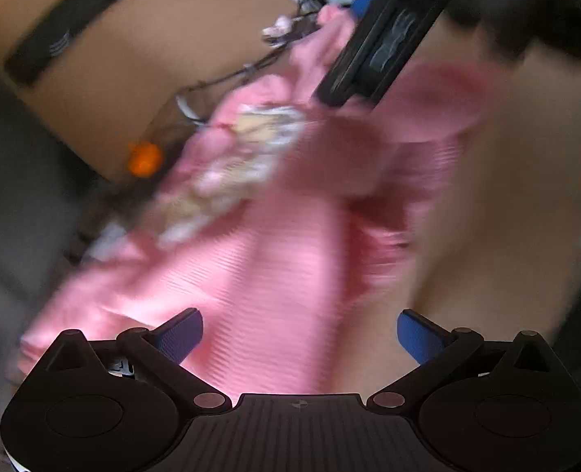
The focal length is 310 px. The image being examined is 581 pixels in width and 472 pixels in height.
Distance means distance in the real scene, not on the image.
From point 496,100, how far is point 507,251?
0.460 feet

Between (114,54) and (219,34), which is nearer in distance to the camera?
(114,54)

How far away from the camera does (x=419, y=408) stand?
5.8 cm

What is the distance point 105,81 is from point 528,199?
0.57 meters

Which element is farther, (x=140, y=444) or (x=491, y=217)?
(x=491, y=217)

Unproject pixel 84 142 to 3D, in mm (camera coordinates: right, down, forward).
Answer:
(-349, -159, 419)

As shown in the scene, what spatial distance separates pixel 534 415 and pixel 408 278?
0.419 feet

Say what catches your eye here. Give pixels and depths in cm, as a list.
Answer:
- tan desk (522,197): 14.7 cm

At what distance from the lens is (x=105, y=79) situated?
15.64 inches

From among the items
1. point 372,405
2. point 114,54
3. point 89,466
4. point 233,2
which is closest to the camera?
point 89,466

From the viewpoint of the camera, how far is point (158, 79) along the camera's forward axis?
44.7 centimetres

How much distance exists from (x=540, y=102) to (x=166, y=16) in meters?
0.55

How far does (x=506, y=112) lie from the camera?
0.18 metres

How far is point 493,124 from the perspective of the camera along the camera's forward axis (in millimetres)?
183

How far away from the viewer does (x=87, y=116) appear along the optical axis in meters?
0.41

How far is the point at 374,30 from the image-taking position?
11.8cm

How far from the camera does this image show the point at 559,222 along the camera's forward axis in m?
0.13

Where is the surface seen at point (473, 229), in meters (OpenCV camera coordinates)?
(0.106, -0.004, 0.158)
